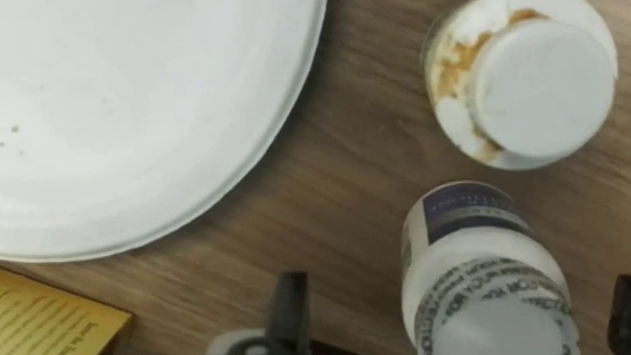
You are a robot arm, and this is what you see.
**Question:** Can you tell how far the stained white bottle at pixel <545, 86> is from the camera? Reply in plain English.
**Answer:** It's roughly 4.6 inches from the lens.

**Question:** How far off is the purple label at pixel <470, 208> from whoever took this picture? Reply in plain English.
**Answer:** Close to 7.2 inches.

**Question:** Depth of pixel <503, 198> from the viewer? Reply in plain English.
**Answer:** I'd say 8.1 inches.

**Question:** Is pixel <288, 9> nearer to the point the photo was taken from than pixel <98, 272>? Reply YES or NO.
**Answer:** YES

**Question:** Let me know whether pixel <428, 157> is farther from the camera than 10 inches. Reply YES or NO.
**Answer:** NO

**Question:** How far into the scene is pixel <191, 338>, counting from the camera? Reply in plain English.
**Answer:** Maybe 9.8 inches.

